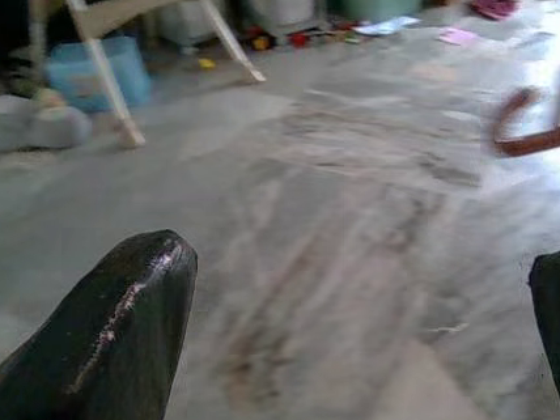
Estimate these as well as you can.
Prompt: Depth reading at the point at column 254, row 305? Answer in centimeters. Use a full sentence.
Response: In this image, the depth of the point at column 254, row 305 is roughly 106.9 cm.

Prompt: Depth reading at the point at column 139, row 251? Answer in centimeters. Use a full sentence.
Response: In this image, the depth of the point at column 139, row 251 is roughly 8.7 cm.

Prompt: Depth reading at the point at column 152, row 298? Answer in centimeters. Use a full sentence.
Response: In this image, the depth of the point at column 152, row 298 is roughly 7.9 cm.

